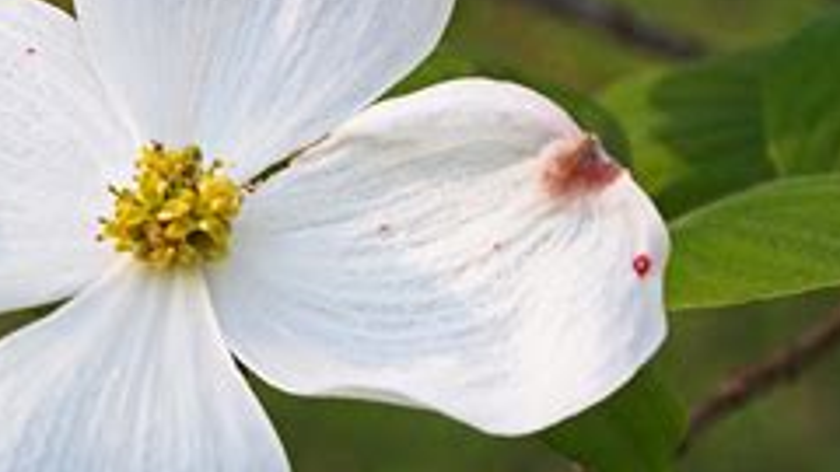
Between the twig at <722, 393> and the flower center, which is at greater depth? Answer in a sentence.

As for the twig at <722, 393> and the flower center, the farther away is the twig.

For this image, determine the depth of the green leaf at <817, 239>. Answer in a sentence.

The z-distance from the camera to the green leaf at <817, 239> is 30.6 cm.

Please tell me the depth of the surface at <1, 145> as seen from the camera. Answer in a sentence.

The surface at <1, 145> has a depth from the camera of 32.6 cm.

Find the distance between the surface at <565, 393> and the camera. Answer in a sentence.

The surface at <565, 393> is at a depth of 29.5 cm.

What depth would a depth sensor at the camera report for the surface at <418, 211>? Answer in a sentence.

The depth of the surface at <418, 211> is 31.8 cm.

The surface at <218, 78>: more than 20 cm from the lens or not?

yes

